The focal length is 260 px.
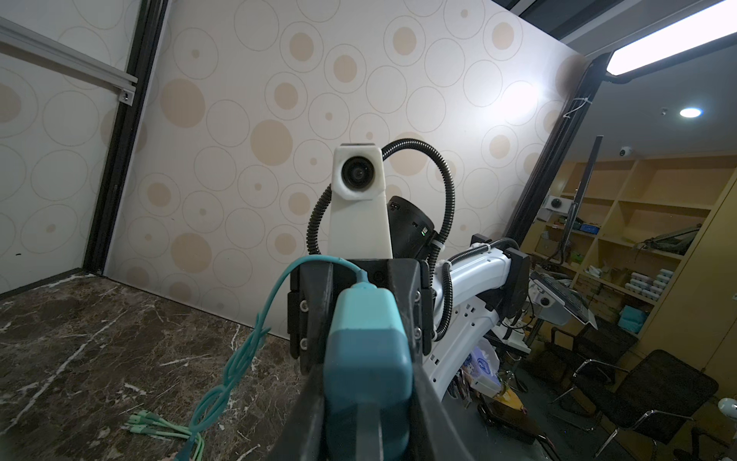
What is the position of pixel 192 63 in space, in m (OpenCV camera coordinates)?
(-0.408, -0.369, 0.610)

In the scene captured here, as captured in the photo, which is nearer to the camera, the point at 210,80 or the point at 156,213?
the point at 210,80

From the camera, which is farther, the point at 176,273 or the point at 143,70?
the point at 176,273

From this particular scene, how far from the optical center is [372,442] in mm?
66

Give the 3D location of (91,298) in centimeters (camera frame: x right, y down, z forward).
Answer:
(-58.0, 13.4, 54.5)

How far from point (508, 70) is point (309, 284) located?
0.780 metres

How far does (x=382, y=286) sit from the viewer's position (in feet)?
0.581

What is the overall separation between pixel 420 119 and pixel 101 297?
0.829 m

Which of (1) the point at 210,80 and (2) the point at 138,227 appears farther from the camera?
(2) the point at 138,227

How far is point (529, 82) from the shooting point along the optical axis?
2.219ft

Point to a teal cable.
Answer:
[239, 359]

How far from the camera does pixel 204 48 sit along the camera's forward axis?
23.84 inches

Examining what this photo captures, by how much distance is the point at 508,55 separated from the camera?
0.660 meters

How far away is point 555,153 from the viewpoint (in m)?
0.686

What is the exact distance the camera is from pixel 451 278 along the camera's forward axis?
0.353 meters

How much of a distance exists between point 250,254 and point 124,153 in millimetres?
361

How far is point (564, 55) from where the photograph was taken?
67.0 centimetres

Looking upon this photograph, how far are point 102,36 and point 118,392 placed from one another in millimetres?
619
